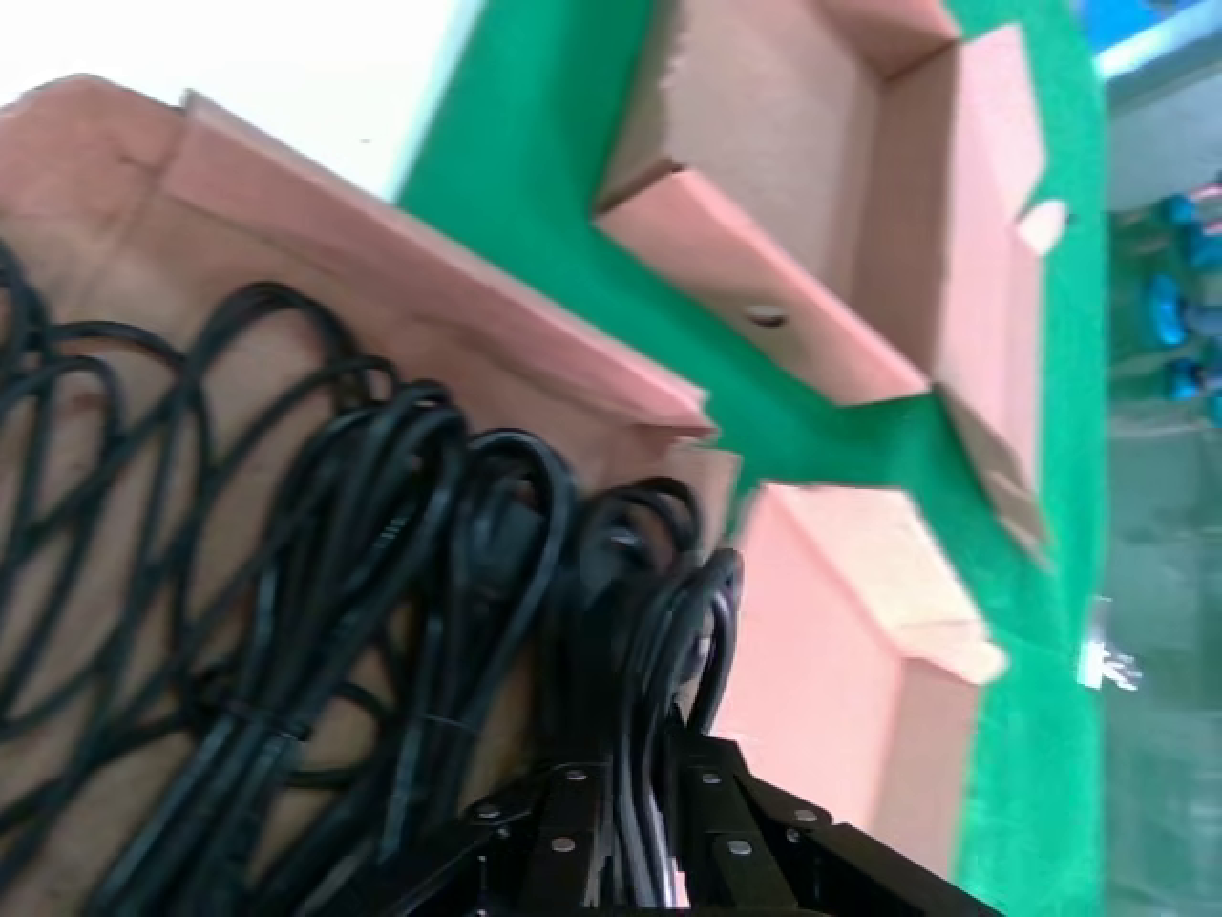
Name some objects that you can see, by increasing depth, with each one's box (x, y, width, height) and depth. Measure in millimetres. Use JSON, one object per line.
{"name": "open cardboard box", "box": [0, 76, 737, 839], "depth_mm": 201}
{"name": "open cardboard box", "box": [714, 485, 292, 392], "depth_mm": 362}
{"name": "open cardboard box", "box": [598, 0, 462, 548], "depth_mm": 430}

